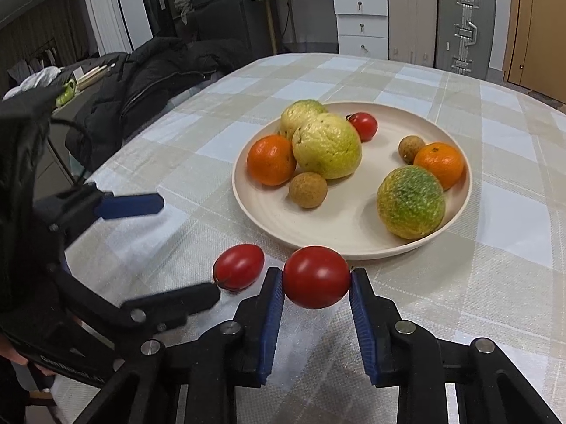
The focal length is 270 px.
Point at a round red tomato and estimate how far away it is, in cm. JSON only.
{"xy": [315, 276], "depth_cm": 11.3}
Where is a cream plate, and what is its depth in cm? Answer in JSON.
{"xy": [347, 224], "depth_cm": 20.2}
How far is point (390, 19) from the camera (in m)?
1.41
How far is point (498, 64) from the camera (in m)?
1.57
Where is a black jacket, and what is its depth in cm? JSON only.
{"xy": [150, 84], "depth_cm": 59.5}
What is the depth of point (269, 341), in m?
0.08
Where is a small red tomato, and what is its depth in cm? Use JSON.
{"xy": [363, 125], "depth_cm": 26.1}
